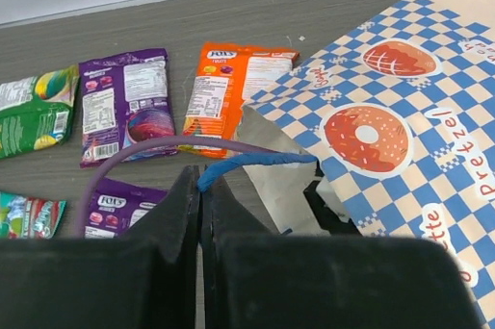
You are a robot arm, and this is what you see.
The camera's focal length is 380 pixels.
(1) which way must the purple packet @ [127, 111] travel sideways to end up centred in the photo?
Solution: Right.
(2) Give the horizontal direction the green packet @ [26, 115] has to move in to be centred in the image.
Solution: Right.
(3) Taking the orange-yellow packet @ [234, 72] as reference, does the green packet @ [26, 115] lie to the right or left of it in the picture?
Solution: Left.
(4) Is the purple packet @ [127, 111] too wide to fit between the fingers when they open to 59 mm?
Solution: Yes.
